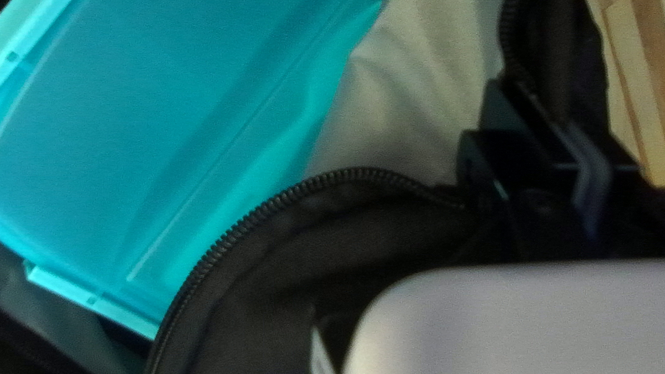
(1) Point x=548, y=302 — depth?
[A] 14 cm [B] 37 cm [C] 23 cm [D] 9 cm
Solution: D
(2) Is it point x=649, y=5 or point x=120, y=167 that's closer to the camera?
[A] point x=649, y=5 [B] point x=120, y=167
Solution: B
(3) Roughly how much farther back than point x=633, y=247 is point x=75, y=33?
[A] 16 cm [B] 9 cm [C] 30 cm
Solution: B
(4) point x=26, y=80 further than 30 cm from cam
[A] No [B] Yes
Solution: A
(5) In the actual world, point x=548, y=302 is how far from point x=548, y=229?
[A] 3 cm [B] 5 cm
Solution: A
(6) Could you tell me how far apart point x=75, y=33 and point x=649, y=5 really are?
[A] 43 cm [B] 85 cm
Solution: A
